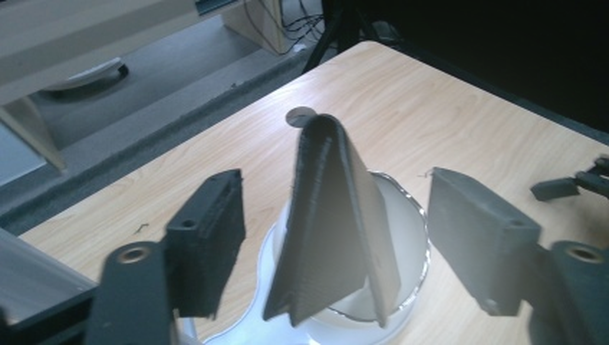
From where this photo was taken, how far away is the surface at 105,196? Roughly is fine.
16 in

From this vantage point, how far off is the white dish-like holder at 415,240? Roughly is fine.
11 in

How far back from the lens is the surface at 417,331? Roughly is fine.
11 in

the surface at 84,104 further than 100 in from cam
No

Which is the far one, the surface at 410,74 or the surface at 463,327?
The surface at 410,74

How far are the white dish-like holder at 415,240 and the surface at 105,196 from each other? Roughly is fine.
16 in

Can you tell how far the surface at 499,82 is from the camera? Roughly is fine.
49 in

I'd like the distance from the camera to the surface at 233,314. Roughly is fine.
12 in

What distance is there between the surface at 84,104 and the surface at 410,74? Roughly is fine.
65 in

